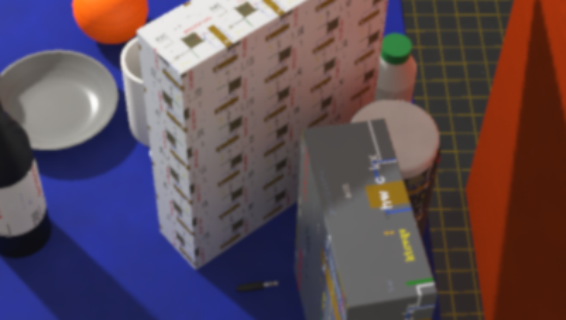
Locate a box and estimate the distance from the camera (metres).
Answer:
(360, 272), 0.886 metres

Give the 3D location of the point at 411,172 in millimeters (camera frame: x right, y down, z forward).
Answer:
(112, 11, 1041)

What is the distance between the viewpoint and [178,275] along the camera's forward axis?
1.14 metres

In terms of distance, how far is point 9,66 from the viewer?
1.25 metres

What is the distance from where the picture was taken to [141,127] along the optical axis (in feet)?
3.95

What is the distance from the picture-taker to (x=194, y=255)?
112.1 centimetres

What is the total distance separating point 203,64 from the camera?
91.9 centimetres

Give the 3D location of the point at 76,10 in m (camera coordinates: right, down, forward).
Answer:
(-0.213, -0.155, 1.265)

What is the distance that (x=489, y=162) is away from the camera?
1953 millimetres

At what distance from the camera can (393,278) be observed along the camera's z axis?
88.4 centimetres

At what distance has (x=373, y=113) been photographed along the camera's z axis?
1071mm
